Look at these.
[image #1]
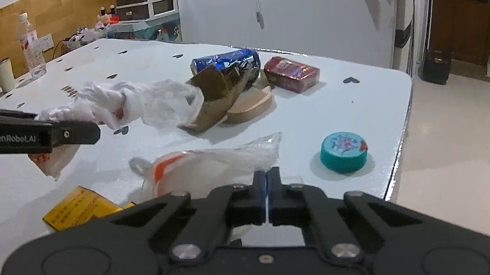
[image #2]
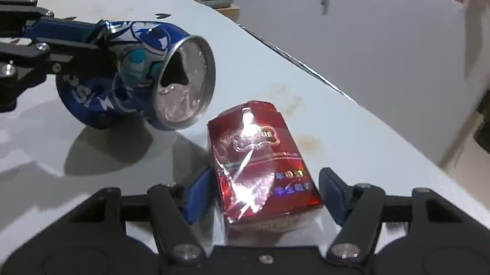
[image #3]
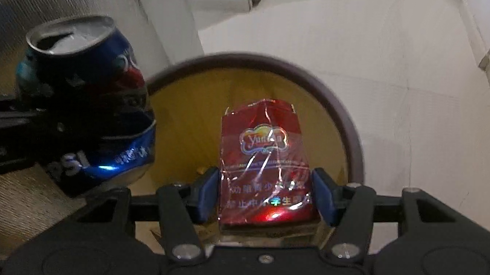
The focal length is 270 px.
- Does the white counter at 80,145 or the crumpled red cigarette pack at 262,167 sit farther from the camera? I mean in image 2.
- the white counter
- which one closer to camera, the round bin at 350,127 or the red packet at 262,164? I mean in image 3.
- the red packet
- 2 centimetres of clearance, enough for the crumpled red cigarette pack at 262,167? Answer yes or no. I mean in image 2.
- no
